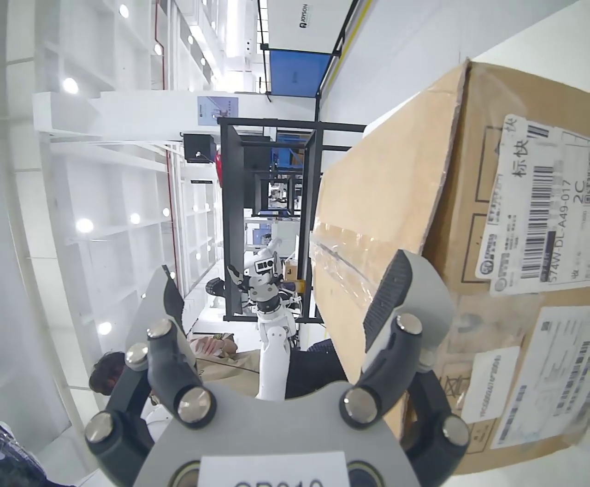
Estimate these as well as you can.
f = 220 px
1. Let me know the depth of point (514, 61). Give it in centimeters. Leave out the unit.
19.2
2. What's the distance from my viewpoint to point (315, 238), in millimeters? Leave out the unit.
401
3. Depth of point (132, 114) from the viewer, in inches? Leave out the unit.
141.0
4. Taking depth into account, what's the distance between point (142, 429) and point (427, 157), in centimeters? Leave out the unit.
16.2
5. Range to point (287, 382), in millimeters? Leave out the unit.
949
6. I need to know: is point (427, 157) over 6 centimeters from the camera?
yes
